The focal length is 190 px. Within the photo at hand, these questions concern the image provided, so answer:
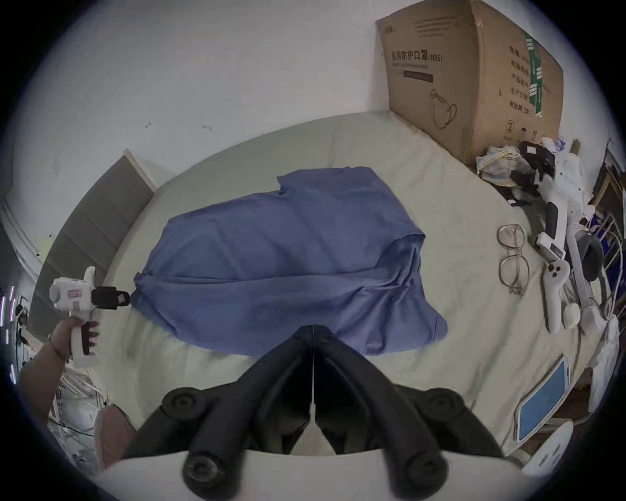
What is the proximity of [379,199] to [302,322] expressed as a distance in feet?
0.83

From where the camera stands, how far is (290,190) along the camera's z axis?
1.280 feet

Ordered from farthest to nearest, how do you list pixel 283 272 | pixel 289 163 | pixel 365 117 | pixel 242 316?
pixel 365 117, pixel 289 163, pixel 283 272, pixel 242 316

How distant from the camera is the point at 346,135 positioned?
545 mm

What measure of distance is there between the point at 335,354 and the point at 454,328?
0.20m

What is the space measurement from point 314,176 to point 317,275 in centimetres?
24.5

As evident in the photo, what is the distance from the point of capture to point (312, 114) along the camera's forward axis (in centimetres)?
74.0

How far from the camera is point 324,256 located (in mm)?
281

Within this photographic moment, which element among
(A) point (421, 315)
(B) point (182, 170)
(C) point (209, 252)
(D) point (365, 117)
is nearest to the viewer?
(A) point (421, 315)

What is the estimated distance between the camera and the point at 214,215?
1.368 ft

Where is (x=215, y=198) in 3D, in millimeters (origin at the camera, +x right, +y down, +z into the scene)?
(-292, -157, 492)

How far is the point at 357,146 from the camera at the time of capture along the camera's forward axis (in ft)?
1.56

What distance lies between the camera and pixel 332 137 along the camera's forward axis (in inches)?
21.83

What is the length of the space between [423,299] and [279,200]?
33.3 centimetres

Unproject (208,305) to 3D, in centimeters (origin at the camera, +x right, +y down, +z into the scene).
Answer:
(-16.9, 8.8, 26.1)

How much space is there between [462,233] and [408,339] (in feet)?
0.67

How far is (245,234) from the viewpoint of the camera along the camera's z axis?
13.89 inches

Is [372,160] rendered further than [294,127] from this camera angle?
No

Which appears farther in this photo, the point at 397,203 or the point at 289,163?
the point at 289,163

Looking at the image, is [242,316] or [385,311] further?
[242,316]

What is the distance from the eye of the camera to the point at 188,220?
0.45 metres

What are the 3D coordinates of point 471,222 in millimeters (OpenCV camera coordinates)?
(285, -51, 252)

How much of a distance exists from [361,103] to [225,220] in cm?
83.4
